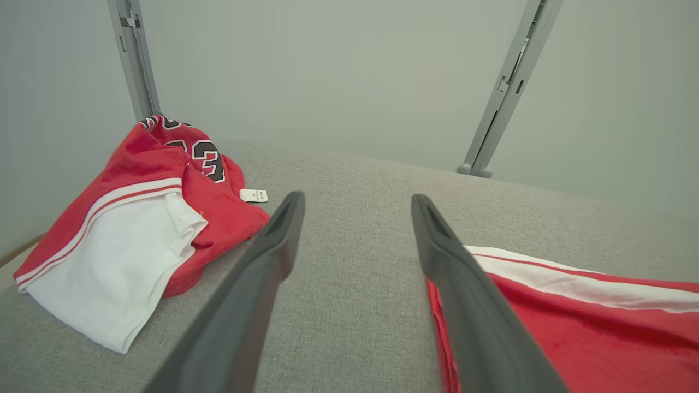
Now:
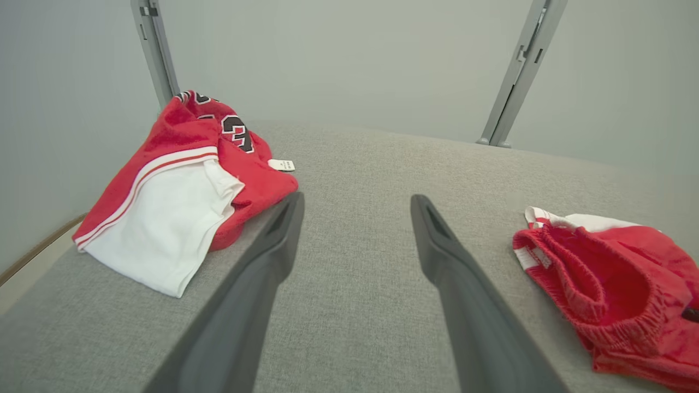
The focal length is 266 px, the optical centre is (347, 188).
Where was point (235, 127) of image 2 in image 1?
[206, 153]
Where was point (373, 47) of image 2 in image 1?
[359, 70]
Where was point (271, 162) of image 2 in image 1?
[242, 193]
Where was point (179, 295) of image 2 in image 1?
[124, 350]
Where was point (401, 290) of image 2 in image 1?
[372, 346]
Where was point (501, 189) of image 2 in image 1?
[480, 226]
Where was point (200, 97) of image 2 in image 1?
[168, 122]
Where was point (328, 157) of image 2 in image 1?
[305, 187]
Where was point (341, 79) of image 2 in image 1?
[326, 100]
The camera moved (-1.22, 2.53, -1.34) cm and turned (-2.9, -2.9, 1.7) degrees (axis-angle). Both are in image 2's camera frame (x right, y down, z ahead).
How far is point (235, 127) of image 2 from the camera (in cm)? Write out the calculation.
Same point in image 1: (206, 153)
Lens distortion: small
With the camera's turn undone = (206, 153) rotated by (2.9, 2.9, -1.7) degrees = (221, 144)
Parallax in y = 144 - 127 = 17 px
Pixels from centre = 144 - 188 = -44 px
Depth = (focal length × move down - pixels from centre × move ahead) / parallax = (266 × 2.53 - (-44) × (-1.34)) / 17 = (672.98 - 58.96) / 17 = 614.02 / 17 = 36.1 cm
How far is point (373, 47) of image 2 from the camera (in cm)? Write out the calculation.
Same point in image 1: (359, 70)
Lens distortion: small
With the camera's turn undone = (359, 70) rotated by (2.9, 2.9, -1.7) degrees = (369, 53)
Parallax in y = 53 - 47 = 6 px, too small to triangulate
Estimated depth ≈ 70.2 cm
